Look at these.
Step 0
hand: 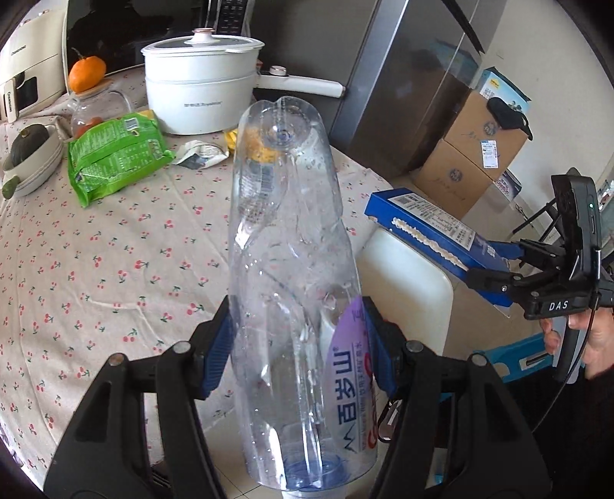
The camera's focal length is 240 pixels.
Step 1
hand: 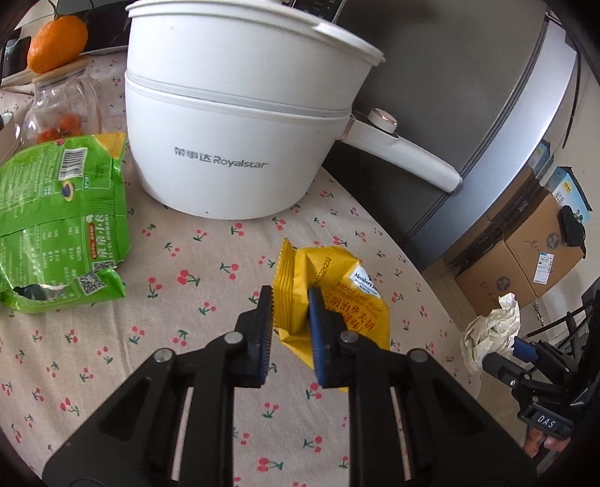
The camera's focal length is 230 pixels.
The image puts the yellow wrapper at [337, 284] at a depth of 130 millimetres.
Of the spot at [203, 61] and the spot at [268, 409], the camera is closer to the spot at [203, 61].
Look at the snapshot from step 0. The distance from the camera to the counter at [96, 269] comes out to 203 millimetres.
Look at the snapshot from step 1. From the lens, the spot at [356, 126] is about 211 millimetres away.
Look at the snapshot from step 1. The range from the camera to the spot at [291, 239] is 218 millimetres.
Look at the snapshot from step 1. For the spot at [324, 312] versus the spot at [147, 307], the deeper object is the spot at [147, 307].
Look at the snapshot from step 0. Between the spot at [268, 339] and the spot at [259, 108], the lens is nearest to the spot at [268, 339].
